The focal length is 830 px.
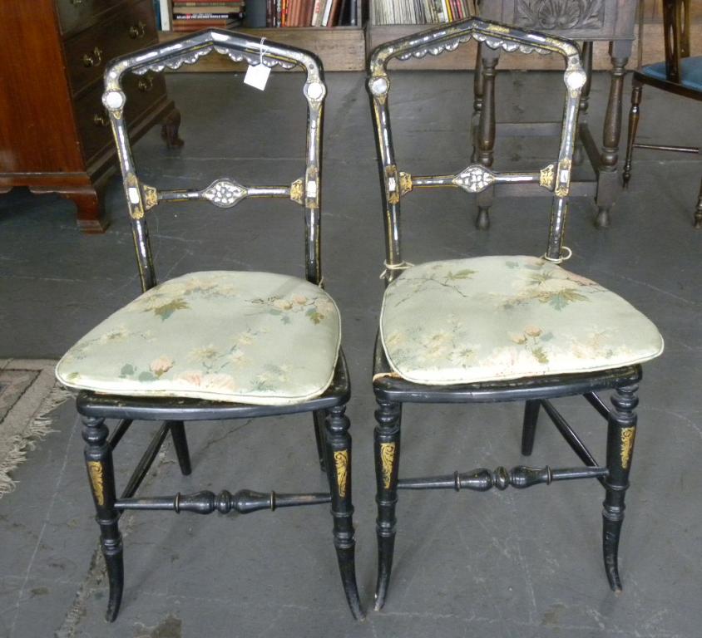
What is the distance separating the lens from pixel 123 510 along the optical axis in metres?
1.39

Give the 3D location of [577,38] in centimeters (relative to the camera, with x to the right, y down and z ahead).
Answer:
(71, -87, 258)

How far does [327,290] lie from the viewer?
8.47 feet

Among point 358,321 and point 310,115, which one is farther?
point 358,321

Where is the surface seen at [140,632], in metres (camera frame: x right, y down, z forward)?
(-0.37, 0.55, 1.45)

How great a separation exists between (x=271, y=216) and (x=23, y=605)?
6.19 feet

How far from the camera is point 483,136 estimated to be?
275cm

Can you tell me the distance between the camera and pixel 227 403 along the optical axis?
125cm

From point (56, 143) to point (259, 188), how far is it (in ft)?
5.22

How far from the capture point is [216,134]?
4.00m

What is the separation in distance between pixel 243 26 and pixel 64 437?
3711 mm

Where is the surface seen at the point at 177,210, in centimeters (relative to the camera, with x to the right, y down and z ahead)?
(-67, -42, 320)

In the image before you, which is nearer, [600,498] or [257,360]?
[257,360]

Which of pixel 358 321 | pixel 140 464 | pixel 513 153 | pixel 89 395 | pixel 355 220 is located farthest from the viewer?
pixel 513 153

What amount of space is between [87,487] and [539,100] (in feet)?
10.6

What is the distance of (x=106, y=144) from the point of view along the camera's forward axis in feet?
10.2

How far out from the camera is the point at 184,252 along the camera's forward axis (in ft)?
9.40

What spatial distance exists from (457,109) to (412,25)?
0.84m

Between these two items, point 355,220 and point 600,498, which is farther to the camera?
point 355,220

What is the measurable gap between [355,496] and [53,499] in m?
0.64

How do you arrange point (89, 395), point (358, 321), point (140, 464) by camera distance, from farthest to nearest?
point (358, 321) > point (140, 464) > point (89, 395)

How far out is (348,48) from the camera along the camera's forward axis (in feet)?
16.2

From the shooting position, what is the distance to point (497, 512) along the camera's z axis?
1.70m
